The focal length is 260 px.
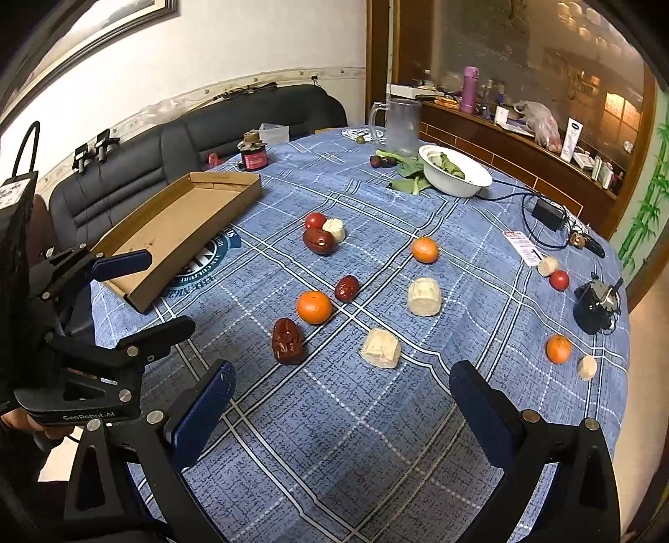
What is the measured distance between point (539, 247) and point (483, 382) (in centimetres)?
40.3

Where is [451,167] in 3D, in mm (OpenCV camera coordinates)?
(211, -230, 424)

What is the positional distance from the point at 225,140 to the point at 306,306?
49.25 inches

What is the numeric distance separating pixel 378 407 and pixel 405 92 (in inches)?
52.49

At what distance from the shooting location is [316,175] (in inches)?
18.17

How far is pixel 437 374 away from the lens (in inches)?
8.36

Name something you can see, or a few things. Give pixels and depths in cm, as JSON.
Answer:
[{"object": "black sofa", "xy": [167, 142], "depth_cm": 91.3}, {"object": "tray", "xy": [176, 226], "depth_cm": 36.9}]

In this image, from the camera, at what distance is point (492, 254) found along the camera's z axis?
1.066ft

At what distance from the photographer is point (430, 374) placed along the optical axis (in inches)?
8.37

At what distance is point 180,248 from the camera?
0.283 meters

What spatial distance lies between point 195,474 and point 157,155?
1363 mm

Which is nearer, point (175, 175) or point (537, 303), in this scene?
point (537, 303)

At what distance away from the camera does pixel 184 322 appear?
0.444 feet

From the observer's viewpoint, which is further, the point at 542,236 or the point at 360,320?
the point at 542,236

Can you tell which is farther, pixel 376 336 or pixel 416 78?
pixel 416 78

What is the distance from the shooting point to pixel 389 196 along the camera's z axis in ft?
1.319

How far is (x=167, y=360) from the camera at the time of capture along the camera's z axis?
0.703 feet

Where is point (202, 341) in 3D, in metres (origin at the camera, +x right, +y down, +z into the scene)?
(-0.142, 0.056, 0.234)
